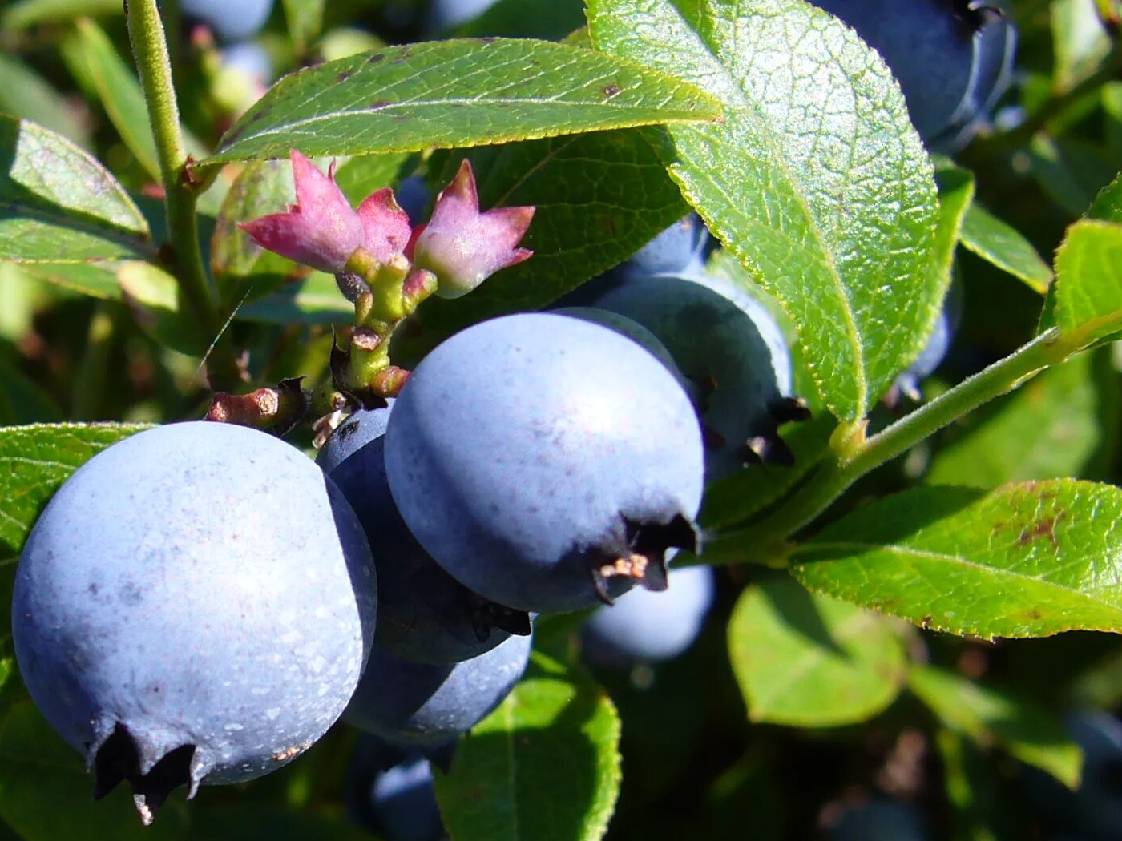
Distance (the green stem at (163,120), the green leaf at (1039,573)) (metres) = 0.043
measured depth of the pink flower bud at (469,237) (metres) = 0.090
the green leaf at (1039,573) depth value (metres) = 0.092
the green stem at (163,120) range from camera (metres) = 0.094
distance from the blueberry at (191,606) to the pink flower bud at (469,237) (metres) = 0.023
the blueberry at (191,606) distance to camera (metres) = 0.077
